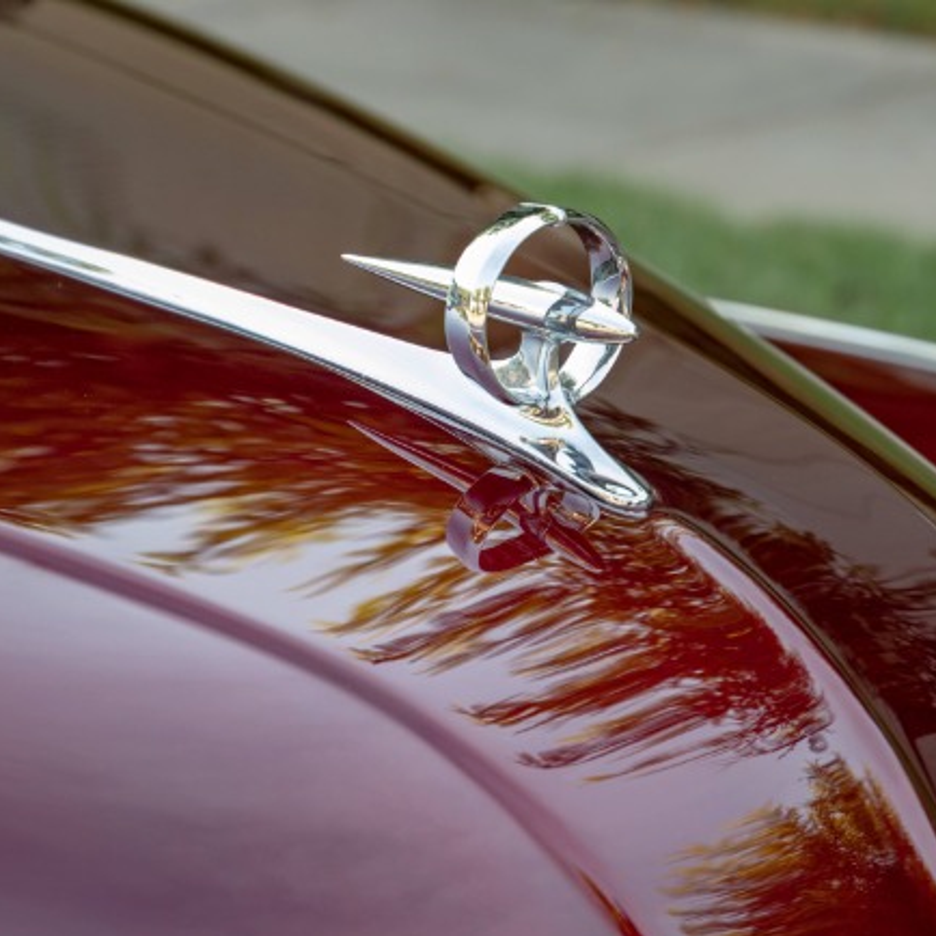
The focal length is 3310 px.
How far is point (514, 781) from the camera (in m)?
1.386
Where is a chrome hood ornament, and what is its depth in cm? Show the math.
Pixel: (529, 309)
Edges: (348, 255), (624, 343)
Apparent span = √((624 − 348)² + (343 − 255)²) = 290 px
Actual span ≈ 13.5 cm
Distance = focal length × actual span / apparent span = 3310 × 13.5 / 290 = 154.1 cm
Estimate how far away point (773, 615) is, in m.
1.509
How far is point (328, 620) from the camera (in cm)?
142.3
